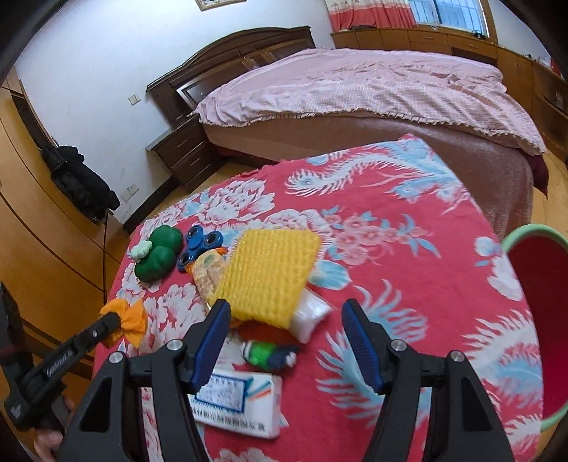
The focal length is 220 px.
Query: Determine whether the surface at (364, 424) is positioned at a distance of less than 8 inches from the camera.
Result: yes
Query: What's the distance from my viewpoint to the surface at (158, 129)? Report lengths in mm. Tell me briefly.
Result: From the lens, the surface at (158, 129) is about 1450 millimetres away.
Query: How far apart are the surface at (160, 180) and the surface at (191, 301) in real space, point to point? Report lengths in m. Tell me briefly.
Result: Going straight from the surface at (160, 180) to the surface at (191, 301) covers 1.899 metres.
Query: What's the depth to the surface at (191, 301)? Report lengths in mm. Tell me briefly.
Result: Along the camera's viewing axis, the surface at (191, 301) is 223 millimetres out.
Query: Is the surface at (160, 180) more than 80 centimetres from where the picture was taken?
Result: yes
